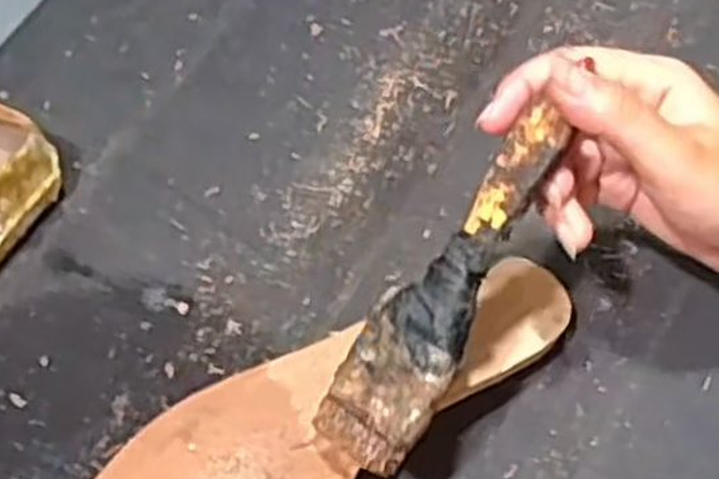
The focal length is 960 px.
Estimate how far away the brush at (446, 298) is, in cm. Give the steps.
Opposite edges: (551, 106), (342, 471)
Physical size across the view ~ 14.5 cm
Size in the image = sqrt((551 - 342)**2 + (471 - 106)**2) = 421 px
Distance from the camera = focal length * physical size / size in the image = 960 * 14.5 / 421 = 33.1 cm
